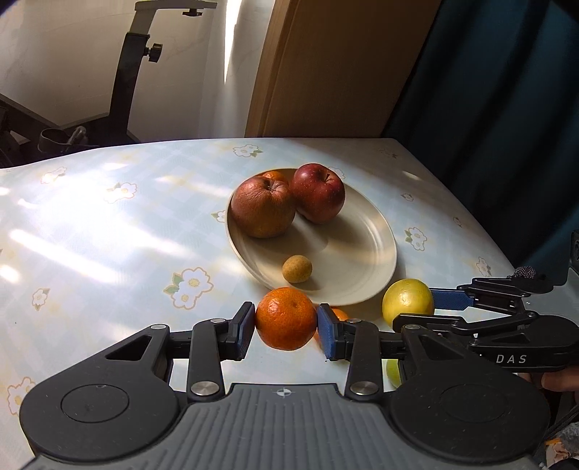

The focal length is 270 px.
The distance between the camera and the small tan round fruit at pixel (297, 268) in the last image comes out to 9.3 inches.
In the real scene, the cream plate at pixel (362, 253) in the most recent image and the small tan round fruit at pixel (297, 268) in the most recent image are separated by 3.8 inches, point to point.
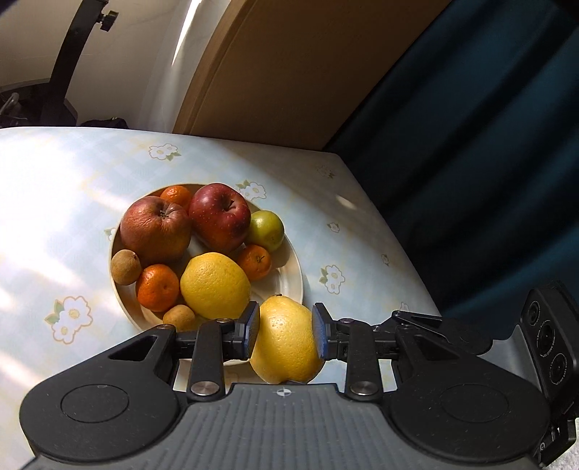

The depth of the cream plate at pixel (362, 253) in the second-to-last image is 11.6 inches.
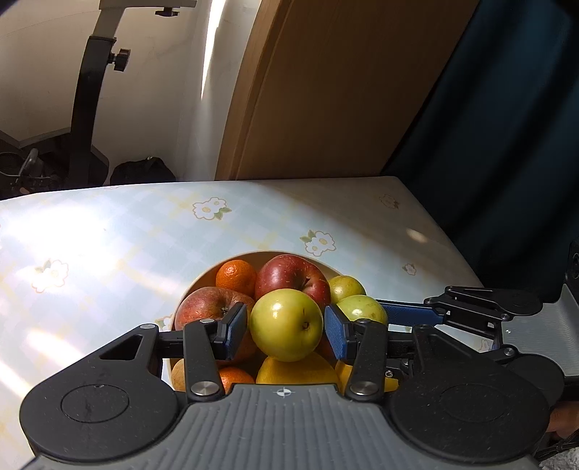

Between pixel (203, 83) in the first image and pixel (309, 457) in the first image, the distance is 41.2 inches.
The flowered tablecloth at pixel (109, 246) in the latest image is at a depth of 8.5 inches.
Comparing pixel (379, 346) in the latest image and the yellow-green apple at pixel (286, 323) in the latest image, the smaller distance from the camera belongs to pixel (379, 346) in the latest image.
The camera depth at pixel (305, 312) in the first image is 5.1 inches.
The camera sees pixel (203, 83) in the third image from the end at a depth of 32.5 inches.
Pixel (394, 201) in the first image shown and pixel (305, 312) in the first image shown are 12.4 inches apart.
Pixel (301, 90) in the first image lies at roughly 16.5 inches from the camera.
